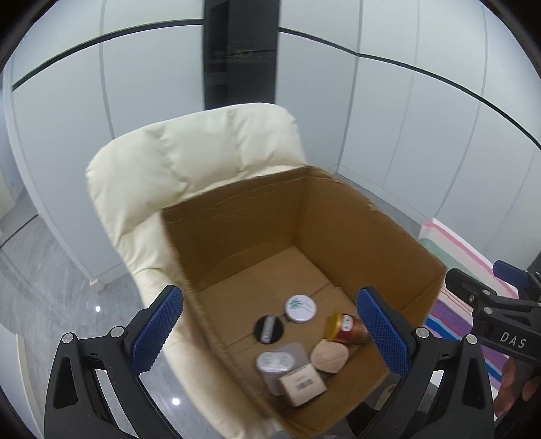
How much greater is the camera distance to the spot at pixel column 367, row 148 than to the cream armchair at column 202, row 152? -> Roughly 941 mm.
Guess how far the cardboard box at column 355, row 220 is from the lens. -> Roughly 321 mm.
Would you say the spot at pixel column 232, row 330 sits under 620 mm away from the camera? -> Yep.
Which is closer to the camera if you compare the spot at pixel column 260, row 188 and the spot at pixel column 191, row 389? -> The spot at pixel column 191, row 389.
